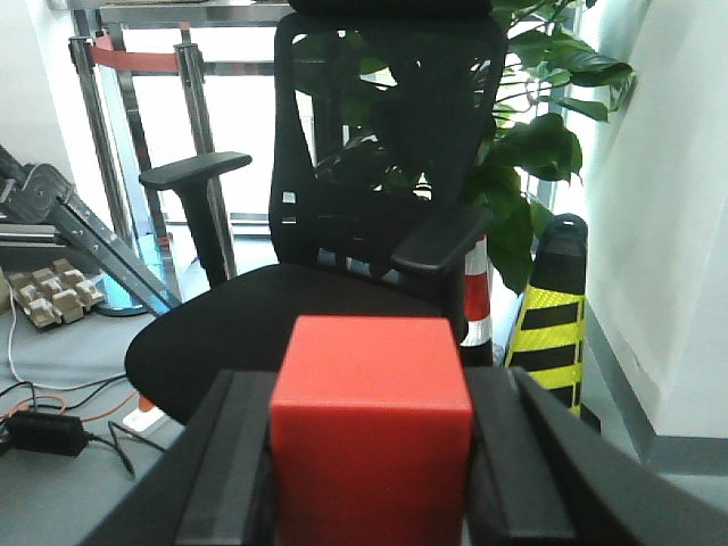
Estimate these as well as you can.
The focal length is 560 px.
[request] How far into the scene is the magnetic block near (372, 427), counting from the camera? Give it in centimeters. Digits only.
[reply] 8
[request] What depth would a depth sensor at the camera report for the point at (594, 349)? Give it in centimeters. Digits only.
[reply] 157
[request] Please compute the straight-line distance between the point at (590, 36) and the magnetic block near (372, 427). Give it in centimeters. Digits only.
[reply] 175
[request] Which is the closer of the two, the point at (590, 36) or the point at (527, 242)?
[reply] point at (527, 242)
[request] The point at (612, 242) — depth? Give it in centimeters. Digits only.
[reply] 145
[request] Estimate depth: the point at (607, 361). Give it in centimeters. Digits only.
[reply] 147
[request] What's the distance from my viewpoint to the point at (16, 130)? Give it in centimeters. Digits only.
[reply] 181
